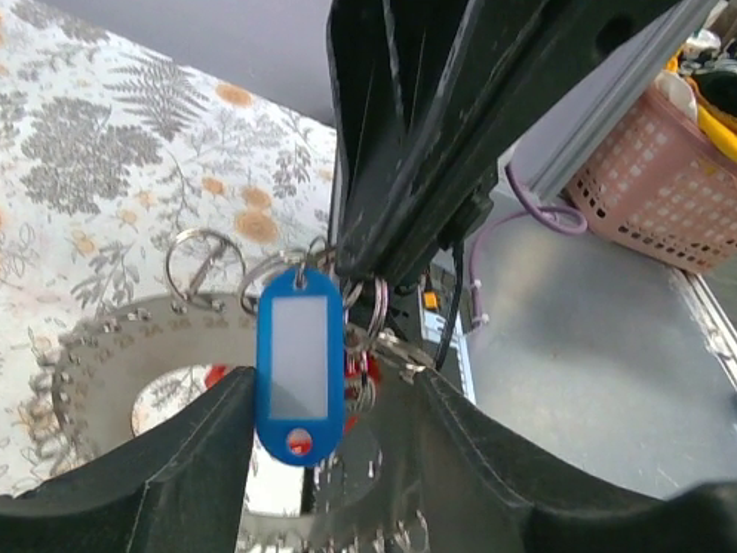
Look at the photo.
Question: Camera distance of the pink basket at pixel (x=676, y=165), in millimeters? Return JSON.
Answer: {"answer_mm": 690}

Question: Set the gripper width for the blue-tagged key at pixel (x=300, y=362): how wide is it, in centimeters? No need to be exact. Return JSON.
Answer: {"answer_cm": 2}

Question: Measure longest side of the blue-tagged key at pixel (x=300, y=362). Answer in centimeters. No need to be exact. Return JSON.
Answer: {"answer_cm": 5}

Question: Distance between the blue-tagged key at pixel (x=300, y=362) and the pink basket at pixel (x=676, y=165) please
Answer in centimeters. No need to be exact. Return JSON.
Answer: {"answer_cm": 71}

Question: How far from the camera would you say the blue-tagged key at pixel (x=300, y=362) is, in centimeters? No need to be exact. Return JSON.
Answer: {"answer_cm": 14}

